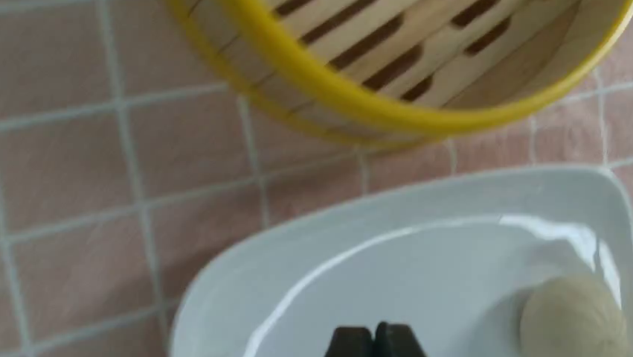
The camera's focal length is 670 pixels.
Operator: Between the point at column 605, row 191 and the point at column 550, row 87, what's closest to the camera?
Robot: point at column 550, row 87
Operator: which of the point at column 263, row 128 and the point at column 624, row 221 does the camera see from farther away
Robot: point at column 624, row 221
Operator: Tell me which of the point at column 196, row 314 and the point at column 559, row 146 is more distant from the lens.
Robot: point at column 559, row 146
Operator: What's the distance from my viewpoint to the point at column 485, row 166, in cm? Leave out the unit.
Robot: 33.7
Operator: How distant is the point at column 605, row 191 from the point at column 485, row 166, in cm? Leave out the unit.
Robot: 8.1
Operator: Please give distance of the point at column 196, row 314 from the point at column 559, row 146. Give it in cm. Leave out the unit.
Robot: 21.4
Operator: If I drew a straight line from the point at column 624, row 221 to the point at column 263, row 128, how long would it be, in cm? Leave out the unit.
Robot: 21.5
